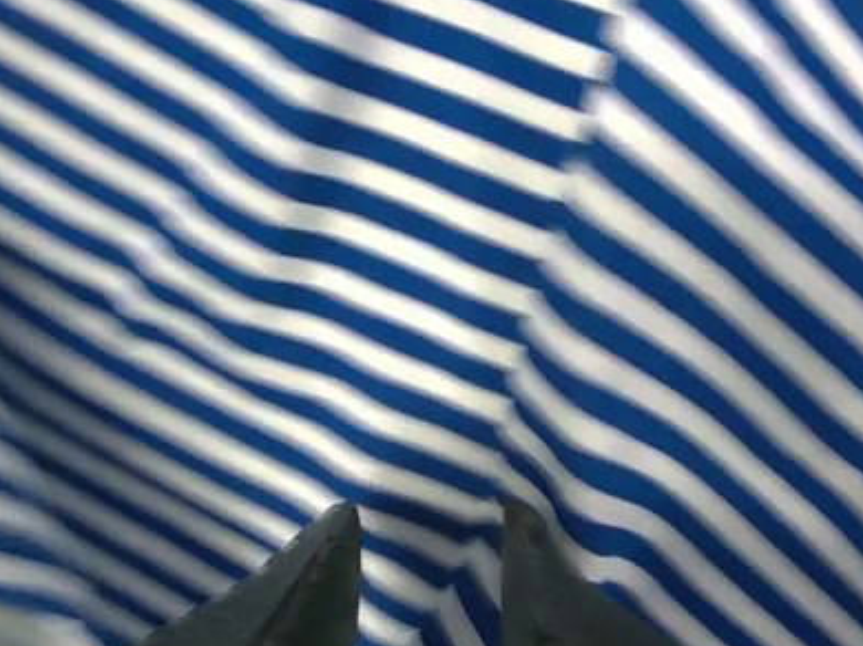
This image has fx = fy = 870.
How much do the fingers need to go left or right to get in line with the striped cloth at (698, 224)? (Unit: mm) Answer in a sentence.
It comes to 40 mm right.
Given the gripper's current pointing direction, how far ahead of the fingertips is the striped cloth? (Unit: mm) Tell me briefly.
23 mm from the fingertips.
